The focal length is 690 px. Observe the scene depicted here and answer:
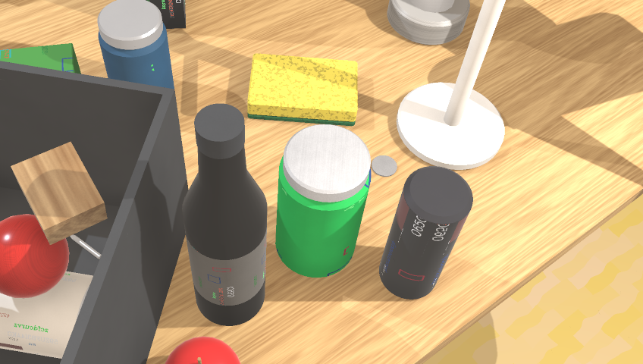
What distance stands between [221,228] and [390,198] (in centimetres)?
25.0

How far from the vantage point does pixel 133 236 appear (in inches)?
18.07

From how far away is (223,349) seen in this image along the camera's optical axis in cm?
51.8

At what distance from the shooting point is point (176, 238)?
0.59 meters

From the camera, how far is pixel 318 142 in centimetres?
53.1

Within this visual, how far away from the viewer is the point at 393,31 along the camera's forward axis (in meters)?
0.81

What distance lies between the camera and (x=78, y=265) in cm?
60.0

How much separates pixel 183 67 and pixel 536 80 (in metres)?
0.40

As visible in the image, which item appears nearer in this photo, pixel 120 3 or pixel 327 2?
pixel 120 3

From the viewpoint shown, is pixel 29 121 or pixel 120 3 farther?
pixel 120 3

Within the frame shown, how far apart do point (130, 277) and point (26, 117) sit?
0.17 meters

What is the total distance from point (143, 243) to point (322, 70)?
0.32 m

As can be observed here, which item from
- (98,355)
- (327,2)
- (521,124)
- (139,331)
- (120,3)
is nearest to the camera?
(98,355)

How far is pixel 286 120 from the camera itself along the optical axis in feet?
2.35

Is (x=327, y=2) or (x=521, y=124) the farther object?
(x=327, y=2)

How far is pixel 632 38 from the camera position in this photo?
838mm

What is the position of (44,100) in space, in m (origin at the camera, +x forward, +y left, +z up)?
(0.526, 0.213, 0.063)

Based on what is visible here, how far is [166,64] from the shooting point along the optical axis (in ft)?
2.19

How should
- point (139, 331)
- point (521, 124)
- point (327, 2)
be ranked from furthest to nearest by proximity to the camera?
1. point (327, 2)
2. point (521, 124)
3. point (139, 331)

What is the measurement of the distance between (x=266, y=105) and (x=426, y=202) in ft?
0.82

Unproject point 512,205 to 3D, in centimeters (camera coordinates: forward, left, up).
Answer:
(67.7, -18.8, -2.4)

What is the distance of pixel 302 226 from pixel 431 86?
10.95 inches

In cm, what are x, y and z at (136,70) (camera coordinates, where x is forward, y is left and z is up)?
(64.5, 17.4, 10.5)
